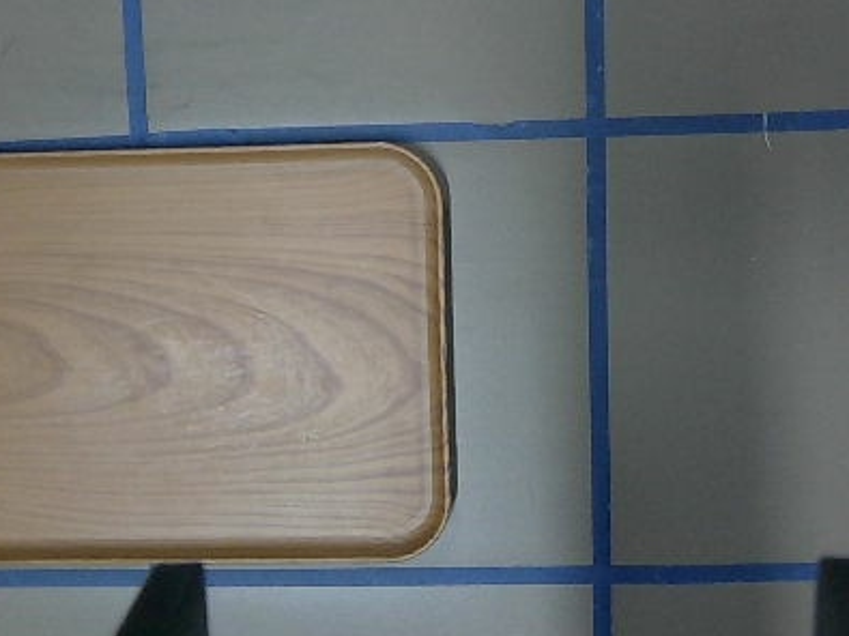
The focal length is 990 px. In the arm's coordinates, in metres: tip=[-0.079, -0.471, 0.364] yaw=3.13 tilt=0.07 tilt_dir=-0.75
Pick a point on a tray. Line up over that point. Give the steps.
Tray: at (151, 353)
Spot straight below the gripper: (489, 296)
Error right in the image ≈ -0.183 m
Error up in the image ≈ -0.030 m
Image right, in the arm's axes = (cos(yaw), sin(yaw)) = (cos(3.13), sin(3.13)) = (-1.000, 0.012)
Image up, in the arm's axes = (-sin(yaw), cos(yaw)) = (-0.012, -1.000)
Move = error right * image right + error up * image up = -0.183 * (-1.000, 0.012) + (-0.030) * (-0.012, -1.000) = (0.183, 0.028) m
New position = tip + move = (-0.079, -0.471) + (0.183, 0.028) = (0.104, -0.443) m
Length of the move = sqrt(0.183^2 + 0.028^2) = 0.185 m
Lined up before moving (within 0.02 m)? 0.185 >= 0.02, so no
